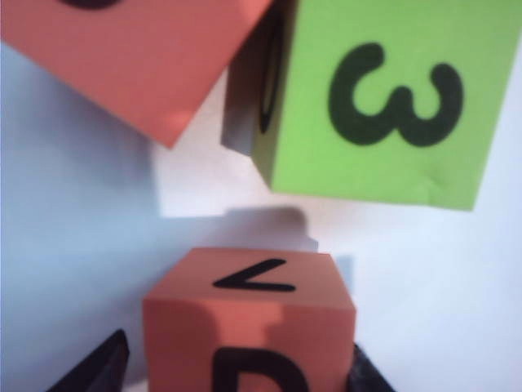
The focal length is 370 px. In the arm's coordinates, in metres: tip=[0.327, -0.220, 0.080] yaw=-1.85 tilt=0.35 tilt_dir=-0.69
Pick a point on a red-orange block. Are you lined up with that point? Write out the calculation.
Red-orange block: pixel (148, 59)
Where the gripper would land: (231, 345)
Gap right in the picture ≈ -0.017 m
Gap up in the picture ≈ 0.067 m
Picture right, in the arm's axes = (cos(yaw), sin(yaw)) = (cos(-1.85), sin(-1.85)) = (-0.276, -0.961)
Picture up, in the arm's axes = (-sin(yaw), cos(yaw)) = (0.961, -0.276)
Move = gap right × picture right + gap up × picture up = -0.017 × (-0.276, -0.961) + 0.067 × (0.961, -0.276) = (0.069, -0.002) m
Target = tip + move = (0.327, -0.220) + (0.069, -0.002) = (0.396, -0.222) m
Length of the move = √(0.069² + (-0.002)²) = 0.069 m
Lined up (within 0.02 m)? 0.069 ≥ 0.02, so no
